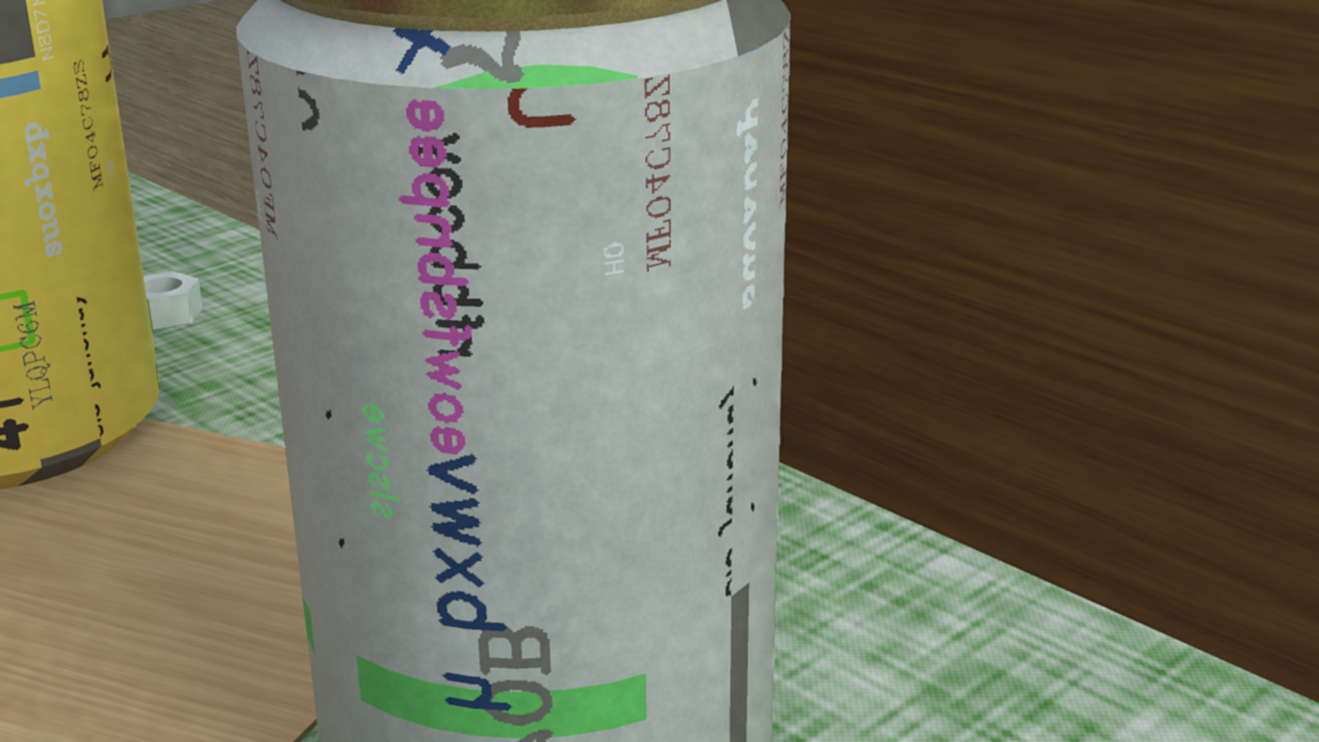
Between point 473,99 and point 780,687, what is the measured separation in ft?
0.440

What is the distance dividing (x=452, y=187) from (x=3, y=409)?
0.588ft

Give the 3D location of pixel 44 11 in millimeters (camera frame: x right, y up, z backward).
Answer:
(-113, 66, -306)

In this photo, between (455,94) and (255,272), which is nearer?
(455,94)

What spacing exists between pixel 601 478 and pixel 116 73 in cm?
328.5

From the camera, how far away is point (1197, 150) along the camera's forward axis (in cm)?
56.1

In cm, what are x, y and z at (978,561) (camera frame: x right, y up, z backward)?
(6.0, -3.6, -31.2)

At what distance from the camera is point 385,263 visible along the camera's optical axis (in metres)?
0.188

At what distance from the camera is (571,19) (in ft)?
0.586

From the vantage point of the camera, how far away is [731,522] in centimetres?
21.5

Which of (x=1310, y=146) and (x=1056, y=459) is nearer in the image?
(x=1310, y=146)

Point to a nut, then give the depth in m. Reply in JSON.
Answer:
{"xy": [172, 299], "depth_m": 0.411}

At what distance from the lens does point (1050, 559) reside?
0.662 meters

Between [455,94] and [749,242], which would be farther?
[749,242]

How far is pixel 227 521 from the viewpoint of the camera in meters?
0.325

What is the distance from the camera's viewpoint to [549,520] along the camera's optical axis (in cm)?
20.0

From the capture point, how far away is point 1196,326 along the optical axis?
582 millimetres

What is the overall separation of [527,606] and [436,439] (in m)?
0.025
